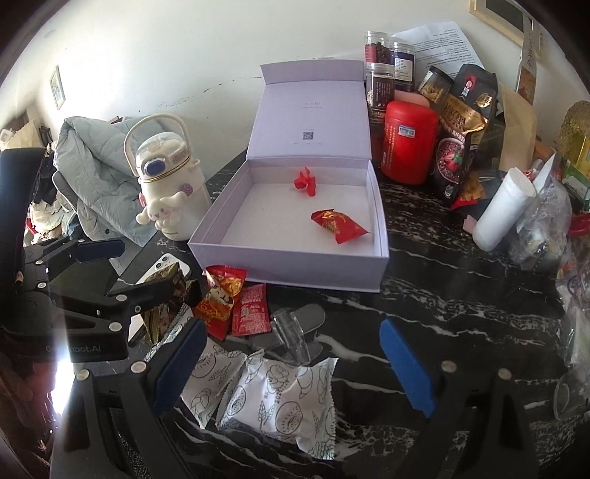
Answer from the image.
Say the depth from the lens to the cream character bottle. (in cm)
25.7 cm
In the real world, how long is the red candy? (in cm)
6.4 cm
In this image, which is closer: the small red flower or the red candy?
the red candy
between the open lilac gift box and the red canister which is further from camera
the red canister
